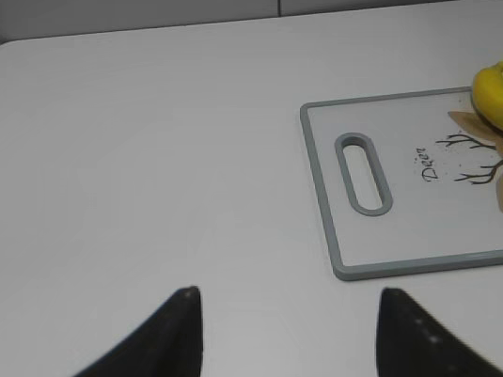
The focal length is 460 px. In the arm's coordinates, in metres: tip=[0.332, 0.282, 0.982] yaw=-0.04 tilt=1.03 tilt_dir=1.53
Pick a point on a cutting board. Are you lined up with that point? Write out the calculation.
Cutting board: pixel (441, 194)
Spot straight below the gripper: below the image
Gap right in the image: about 0.146 m
Gap up in the image: about 0.224 m
Image right, in the arm's axes = (cos(yaw), sin(yaw)) = (cos(-0.04), sin(-0.04)) = (0.999, -0.040)
Image up, in the arm's axes = (-sin(yaw), cos(yaw)) = (0.040, 0.999)
Move = gap right * image right + gap up * image up = 0.146 * (0.999, -0.040) + 0.224 * (0.040, 0.999) = (0.155, 0.218) m
New position = tip + move = (0.332, 0.282) + (0.155, 0.218) = (0.487, 0.500) m
Length of the move = sqrt(0.155^2 + 0.218^2) = 0.267 m
Lined up (within 0.02 m)? 0.267 >= 0.02, so no
